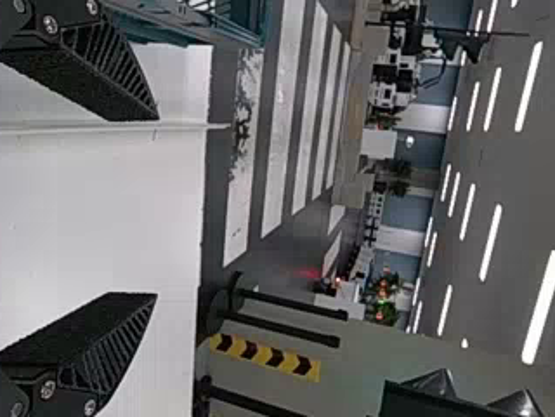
Does the surface at <276, 223> lie farther from the camera than the surface at <509, 362>? True or false?
Answer: True
If you measured straight from the surface at <276, 223> to the surface at <552, 73> with a ruler, what would you get, in centimeters? No need to be exact. Reply in plain English.
Answer: approx 395 cm
Does the surface at <398, 73> sit beyond the 1000 cm mark from the camera? True or false?
Answer: False
